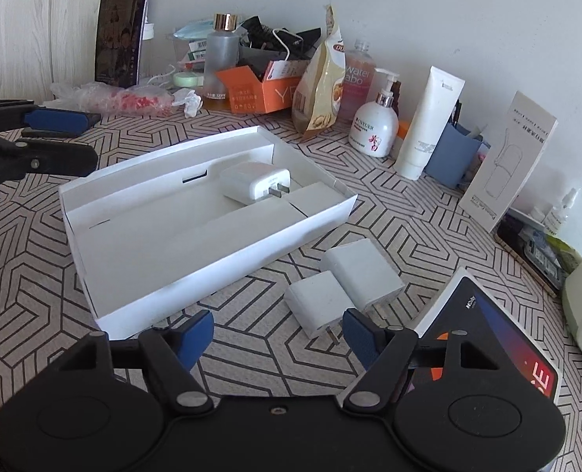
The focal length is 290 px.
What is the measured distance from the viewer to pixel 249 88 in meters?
0.43

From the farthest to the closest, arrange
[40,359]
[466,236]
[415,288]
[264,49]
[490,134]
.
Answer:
[264,49] > [490,134] > [466,236] > [415,288] > [40,359]

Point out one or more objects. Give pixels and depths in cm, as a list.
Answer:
- tablet screen (119, 36): 40.5 cm
- open white box tray (133, 181): 25.9 cm
- tablet box lid (490, 330): 19.8 cm

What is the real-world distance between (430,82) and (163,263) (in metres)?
0.40

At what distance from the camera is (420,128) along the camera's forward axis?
1.253 ft

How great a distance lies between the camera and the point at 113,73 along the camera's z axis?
0.46 m

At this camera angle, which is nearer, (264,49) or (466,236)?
(466,236)

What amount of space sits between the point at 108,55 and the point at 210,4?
1.207 ft

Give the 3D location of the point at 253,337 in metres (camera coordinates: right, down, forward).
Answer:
(-0.027, 0.075, 0.206)

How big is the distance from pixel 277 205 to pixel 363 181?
0.591 ft

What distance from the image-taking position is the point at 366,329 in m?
0.11

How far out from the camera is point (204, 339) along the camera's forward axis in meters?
0.12

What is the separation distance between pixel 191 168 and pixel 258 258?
0.13m

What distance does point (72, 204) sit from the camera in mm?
220

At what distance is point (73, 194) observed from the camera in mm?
227

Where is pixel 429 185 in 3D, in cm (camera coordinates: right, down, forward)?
(22.8, -8.4, 44.0)

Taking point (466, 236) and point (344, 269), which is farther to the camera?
point (466, 236)

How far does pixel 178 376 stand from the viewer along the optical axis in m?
0.06
